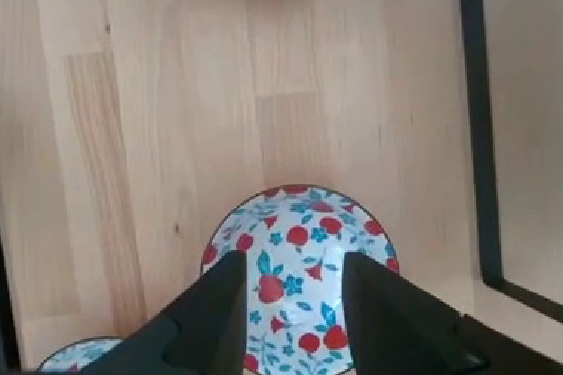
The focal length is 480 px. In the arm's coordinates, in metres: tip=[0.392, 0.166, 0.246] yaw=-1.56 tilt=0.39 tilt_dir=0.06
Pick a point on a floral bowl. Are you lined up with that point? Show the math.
Floral bowl: pixel (300, 224)
Going straight down, the gripper lands at: (274, 238)
Gap right in the image ≈ 0.018 m
Gap up in the image ≈ 0.010 m
Image right, in the arm's axes = (cos(yaw), sin(yaw)) = (cos(-1.56), sin(-1.56)) = (0.011, -1.000)
Image up, in the arm's axes = (-sin(yaw), cos(yaw)) = (1.000, 0.011)
Move = gap right · image right + gap up · image up = 0.018 · (0.011, -1.000) + 0.010 · (1.000, 0.011) = (0.010, -0.018) m
Goal = tip + move = (0.392, 0.166) + (0.010, -0.018) = (0.402, 0.148) m
Distance to move = √(0.010² + (-0.018)²) = 0.021 m
Lined up (within 0.02 m)? 0.021 ≥ 0.02, so no
